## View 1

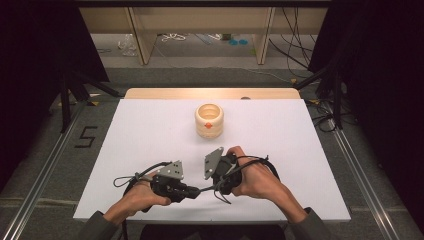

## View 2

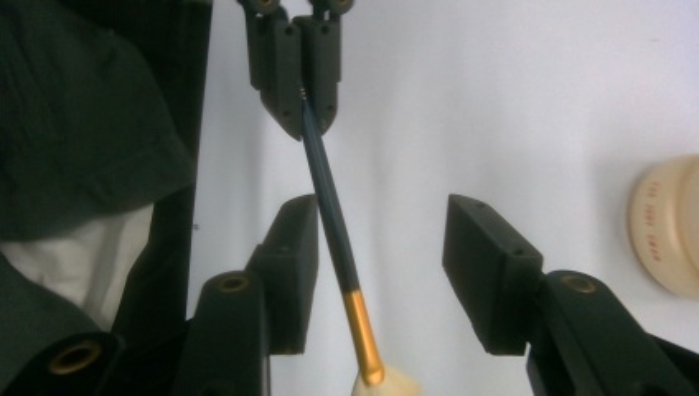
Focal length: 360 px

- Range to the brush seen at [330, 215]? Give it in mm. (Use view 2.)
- 108 millimetres
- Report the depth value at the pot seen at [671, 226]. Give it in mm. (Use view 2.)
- 225 millimetres
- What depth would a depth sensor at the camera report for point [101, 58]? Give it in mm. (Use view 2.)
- 243 millimetres
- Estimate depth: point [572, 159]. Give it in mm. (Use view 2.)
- 259 millimetres
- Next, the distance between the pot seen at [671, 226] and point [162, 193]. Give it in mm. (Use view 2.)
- 338 millimetres
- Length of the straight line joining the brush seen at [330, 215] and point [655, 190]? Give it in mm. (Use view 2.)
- 240 millimetres
